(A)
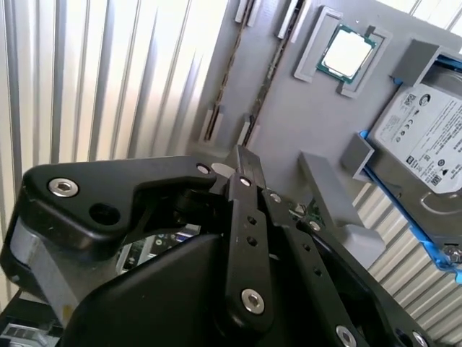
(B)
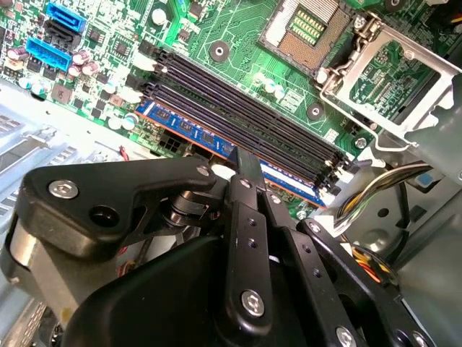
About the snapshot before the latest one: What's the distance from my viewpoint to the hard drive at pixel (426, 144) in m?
about 0.217 m

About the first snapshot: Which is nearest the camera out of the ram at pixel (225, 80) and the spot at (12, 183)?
the ram at pixel (225, 80)

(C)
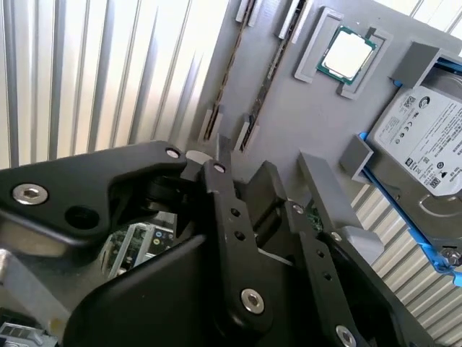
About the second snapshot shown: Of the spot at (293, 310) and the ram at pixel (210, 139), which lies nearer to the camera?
the spot at (293, 310)

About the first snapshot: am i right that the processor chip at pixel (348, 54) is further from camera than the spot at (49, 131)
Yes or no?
no

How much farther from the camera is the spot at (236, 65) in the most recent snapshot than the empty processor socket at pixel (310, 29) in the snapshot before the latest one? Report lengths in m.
0.086 m

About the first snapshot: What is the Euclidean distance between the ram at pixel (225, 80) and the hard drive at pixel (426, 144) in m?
about 0.170 m

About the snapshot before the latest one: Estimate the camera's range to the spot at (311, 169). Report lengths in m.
about 0.210 m

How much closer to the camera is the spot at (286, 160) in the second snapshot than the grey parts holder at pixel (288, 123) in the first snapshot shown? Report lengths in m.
0.079 m

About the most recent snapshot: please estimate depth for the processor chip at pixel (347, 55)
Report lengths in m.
about 0.241 m

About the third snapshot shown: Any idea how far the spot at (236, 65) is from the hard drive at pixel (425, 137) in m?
about 0.165 m

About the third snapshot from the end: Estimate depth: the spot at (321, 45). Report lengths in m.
about 0.239 m

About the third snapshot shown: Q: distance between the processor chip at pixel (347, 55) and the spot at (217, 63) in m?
about 0.113 m

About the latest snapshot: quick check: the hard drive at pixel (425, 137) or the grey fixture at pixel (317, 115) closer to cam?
the hard drive

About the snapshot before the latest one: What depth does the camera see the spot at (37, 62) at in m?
about 0.170 m

